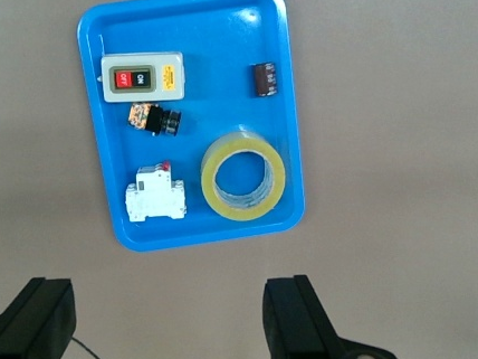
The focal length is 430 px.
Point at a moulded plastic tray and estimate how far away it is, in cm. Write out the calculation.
Location: (96, 87)
Edges: (95, 131), (296, 104)
Apparent size = √((296 - 95)² + (131 - 104)²) = 203 px
True size ≈ 26.6 cm
Depth = focal length × true size / apparent size = 430 × 26.6 / 203 = 56.3 cm
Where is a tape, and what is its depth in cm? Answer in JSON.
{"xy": [245, 176], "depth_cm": 61.6}
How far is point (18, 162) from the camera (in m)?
0.599
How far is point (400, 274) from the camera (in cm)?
65.5
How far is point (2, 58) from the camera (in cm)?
56.9
